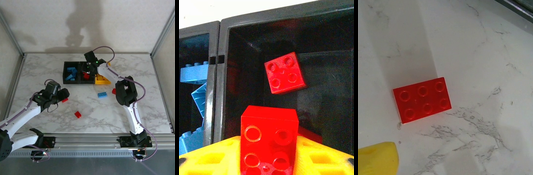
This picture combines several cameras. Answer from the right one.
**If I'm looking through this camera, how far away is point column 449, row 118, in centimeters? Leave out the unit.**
20.6

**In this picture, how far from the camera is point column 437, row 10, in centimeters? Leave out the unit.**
20.4

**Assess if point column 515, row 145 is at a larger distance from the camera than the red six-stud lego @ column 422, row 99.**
Yes.

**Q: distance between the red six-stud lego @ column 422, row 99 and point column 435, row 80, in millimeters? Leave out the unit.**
21

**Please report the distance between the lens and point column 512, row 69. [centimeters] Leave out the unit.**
23.5

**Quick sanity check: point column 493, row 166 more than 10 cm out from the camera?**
Yes.

